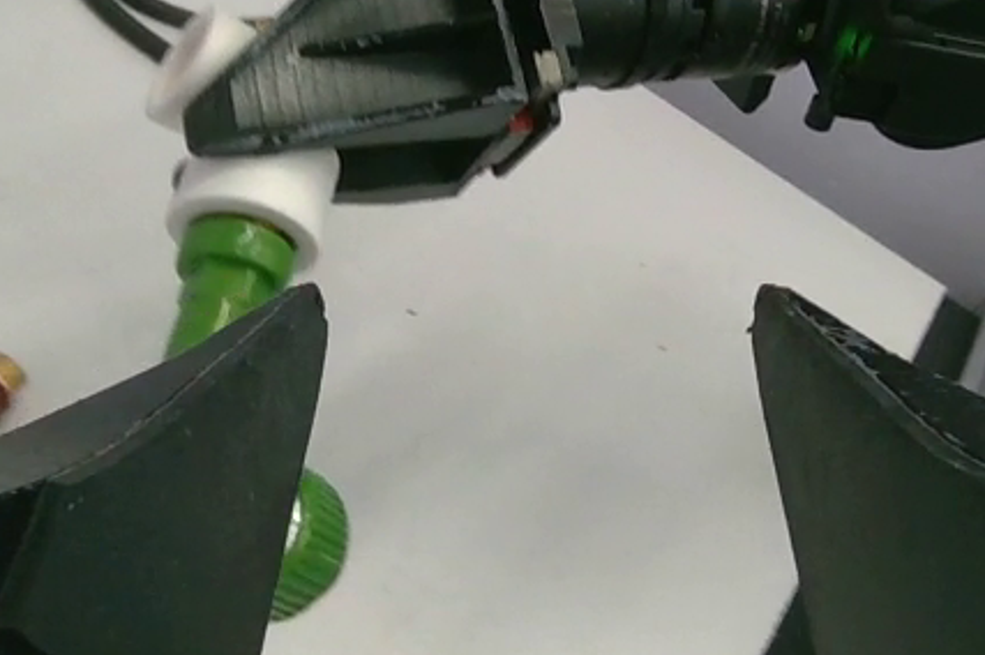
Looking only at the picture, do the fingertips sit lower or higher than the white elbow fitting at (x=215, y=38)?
lower

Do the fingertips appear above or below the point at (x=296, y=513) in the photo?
above

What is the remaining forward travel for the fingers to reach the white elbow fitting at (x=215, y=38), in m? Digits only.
0.087

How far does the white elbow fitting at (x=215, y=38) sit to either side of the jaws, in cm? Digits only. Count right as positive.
-7.9

